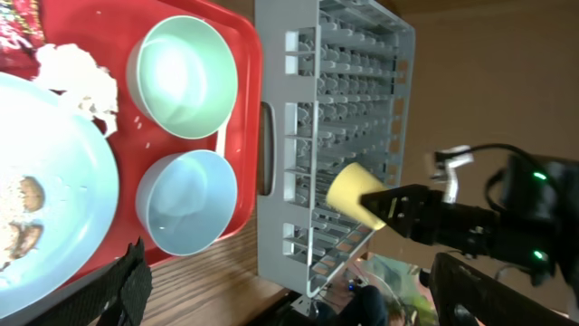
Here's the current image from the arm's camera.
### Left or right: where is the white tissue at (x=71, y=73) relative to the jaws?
Left.

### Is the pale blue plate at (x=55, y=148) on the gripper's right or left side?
Left.

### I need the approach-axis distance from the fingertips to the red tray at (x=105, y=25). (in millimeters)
Roughly 220 millimeters.

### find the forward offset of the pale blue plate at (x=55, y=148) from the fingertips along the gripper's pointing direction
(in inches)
Roughly 6.0 inches.

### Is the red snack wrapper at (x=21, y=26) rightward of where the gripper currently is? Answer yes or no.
No.

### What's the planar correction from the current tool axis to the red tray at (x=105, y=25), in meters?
Left by 0.167 meters, up by 0.068 meters.

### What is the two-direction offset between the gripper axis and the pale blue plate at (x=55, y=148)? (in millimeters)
Left by 195 millimeters, down by 22 millimeters.

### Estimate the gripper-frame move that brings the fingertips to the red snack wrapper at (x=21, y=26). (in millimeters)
Left by 198 millimeters, up by 68 millimeters, forward by 167 millimeters.

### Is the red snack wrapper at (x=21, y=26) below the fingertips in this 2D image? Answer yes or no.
No.

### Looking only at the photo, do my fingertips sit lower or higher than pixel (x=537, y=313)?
Higher.

